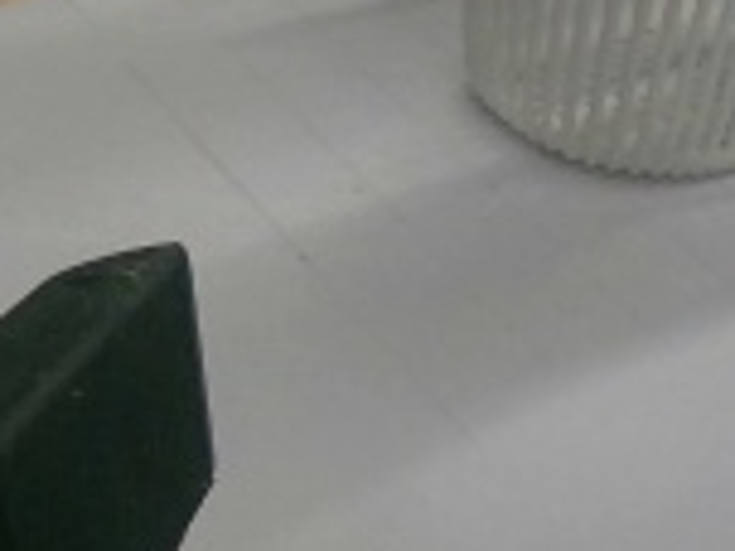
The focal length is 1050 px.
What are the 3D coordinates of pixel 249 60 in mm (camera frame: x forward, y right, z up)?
(344, -34, 66)

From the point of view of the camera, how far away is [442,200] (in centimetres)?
29.4

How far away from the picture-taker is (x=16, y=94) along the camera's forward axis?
0.327m

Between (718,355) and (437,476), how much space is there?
0.080m

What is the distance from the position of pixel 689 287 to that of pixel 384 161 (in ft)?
0.308

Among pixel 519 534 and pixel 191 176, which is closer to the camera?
pixel 519 534

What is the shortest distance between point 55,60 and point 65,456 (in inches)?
10.98

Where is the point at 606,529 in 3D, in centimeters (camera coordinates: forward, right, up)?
(21.4, 5.1, -5.4)

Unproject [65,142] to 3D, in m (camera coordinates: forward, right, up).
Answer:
(0.310, -0.080, 0.035)

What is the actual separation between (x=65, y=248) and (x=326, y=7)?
139mm

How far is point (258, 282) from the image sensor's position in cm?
26.9

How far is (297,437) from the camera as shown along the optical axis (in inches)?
9.14

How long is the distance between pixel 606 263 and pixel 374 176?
2.76 inches

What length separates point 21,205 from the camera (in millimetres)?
290

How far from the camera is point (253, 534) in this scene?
21.4 cm

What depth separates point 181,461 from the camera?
0.100 m

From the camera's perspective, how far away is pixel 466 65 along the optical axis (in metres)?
0.323

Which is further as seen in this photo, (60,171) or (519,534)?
(60,171)

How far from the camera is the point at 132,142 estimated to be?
0.311 meters

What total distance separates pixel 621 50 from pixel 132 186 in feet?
0.439
